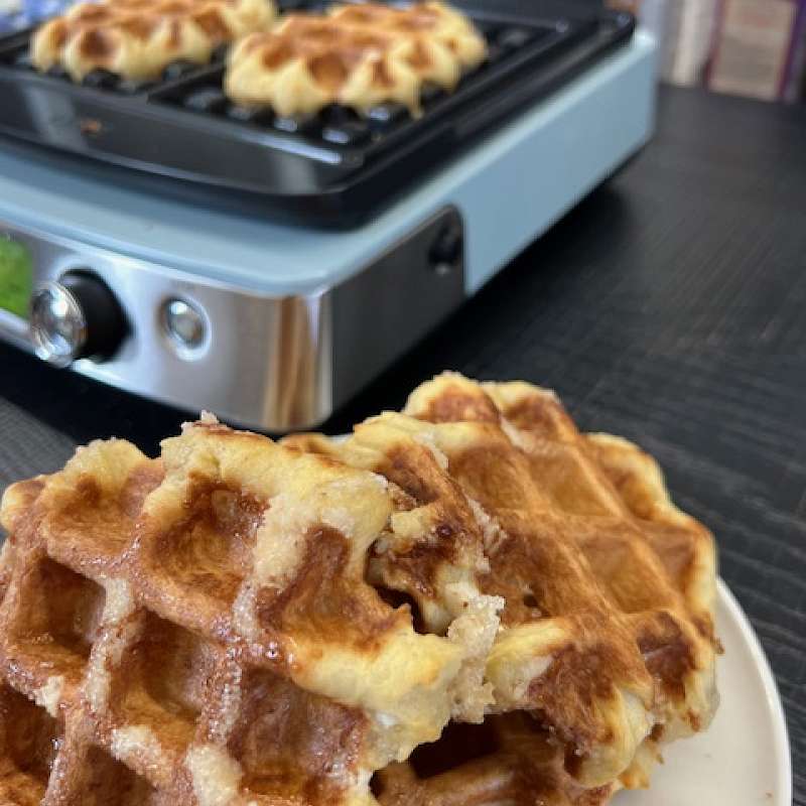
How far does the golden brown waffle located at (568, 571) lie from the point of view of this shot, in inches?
14.8 inches
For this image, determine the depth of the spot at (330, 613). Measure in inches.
13.3 inches
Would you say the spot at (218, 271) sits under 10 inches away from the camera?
No
